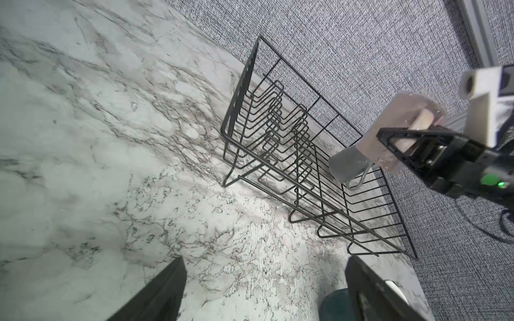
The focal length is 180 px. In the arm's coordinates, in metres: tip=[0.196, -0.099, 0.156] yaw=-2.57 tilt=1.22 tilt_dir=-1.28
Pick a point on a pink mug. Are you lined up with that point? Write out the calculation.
Pink mug: at (389, 116)
Where the gripper would land if lowered vertically: (173, 292)
Gap right in the picture ≈ 0.228 m
Gap up in the picture ≈ 0.232 m
Picture right, in the arm's axes = (cos(yaw), sin(yaw)) = (cos(-2.57), sin(-2.57)) = (-0.841, -0.541)
Picture up, in the arm's axes = (-sin(yaw), cos(yaw)) = (0.541, -0.841)
Move = gap right × picture right + gap up × picture up = 0.228 × (-0.841, -0.541) + 0.232 × (0.541, -0.841) = (-0.066, -0.318) m
Target = tip + move = (0.196, -0.099) + (-0.066, -0.318) = (0.130, -0.417) m
Distance to move = √((-0.066)² + (-0.318)²) = 0.325 m
Lined up (within 0.02 m)? 0.325 ≥ 0.02, so no
